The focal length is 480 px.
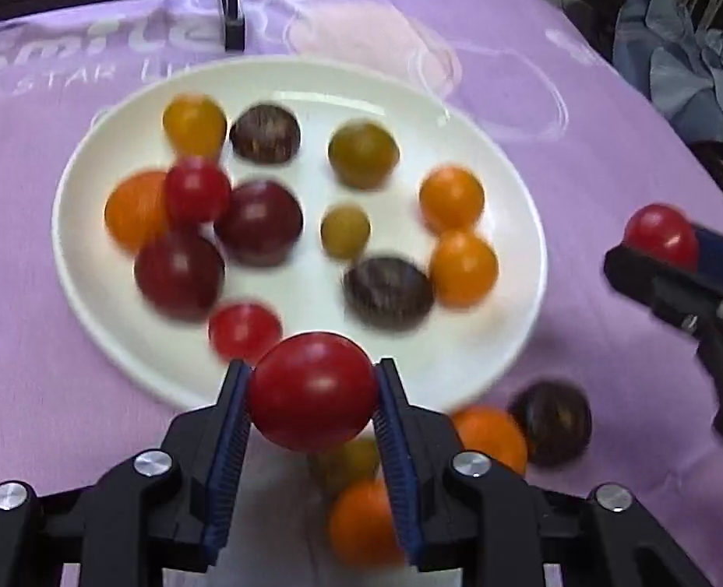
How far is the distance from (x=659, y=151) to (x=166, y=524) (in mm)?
504

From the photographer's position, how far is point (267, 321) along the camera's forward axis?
0.192 metres

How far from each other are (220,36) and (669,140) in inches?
18.58

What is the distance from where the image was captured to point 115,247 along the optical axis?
218 mm

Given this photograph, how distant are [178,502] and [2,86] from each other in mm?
380

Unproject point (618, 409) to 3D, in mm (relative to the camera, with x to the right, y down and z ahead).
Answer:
(147, 67, 239)

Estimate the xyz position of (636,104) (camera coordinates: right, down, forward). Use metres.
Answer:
(0.315, -0.202, 0.445)

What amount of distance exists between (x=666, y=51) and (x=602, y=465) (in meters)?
1.057

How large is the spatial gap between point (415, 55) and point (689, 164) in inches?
12.35

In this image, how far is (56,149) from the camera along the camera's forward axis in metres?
0.255

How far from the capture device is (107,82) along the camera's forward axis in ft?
0.963

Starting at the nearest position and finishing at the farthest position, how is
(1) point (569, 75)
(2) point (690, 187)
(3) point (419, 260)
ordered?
(3) point (419, 260), (2) point (690, 187), (1) point (569, 75)

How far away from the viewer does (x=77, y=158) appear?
0.697ft

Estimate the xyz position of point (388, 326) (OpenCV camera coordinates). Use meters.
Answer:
(0.012, 0.015, 0.219)

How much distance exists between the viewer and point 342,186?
28.0 cm

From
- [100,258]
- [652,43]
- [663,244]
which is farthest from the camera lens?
[652,43]

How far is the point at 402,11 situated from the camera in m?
0.432

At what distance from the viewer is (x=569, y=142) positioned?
36.2 cm

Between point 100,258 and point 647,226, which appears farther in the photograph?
point 100,258

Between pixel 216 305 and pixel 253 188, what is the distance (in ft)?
0.189

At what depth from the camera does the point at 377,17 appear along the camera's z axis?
413mm

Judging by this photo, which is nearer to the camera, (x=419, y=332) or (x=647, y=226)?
(x=647, y=226)

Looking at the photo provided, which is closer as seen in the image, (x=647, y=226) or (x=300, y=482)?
(x=647, y=226)
